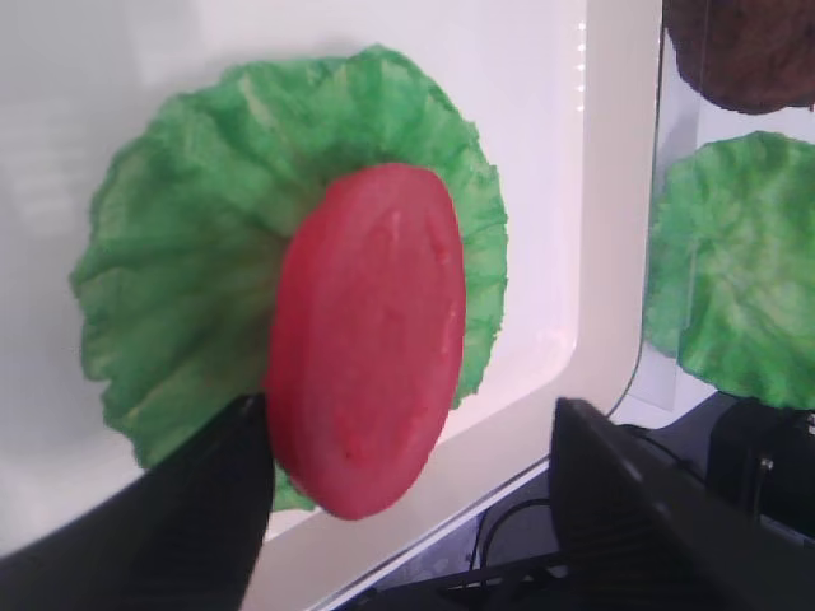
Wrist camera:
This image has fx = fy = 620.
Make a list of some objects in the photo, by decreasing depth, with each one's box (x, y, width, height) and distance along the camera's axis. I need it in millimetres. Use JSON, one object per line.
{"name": "green lettuce leaf", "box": [646, 132, 169, 278], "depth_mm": 274}
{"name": "white tray", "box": [0, 0, 661, 611], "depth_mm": 219}
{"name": "brown patty", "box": [665, 0, 150, 115], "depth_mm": 209}
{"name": "green lettuce leaf", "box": [70, 46, 437, 421], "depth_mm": 130}
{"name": "red tomato slice", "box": [265, 163, 201, 356], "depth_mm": 121}

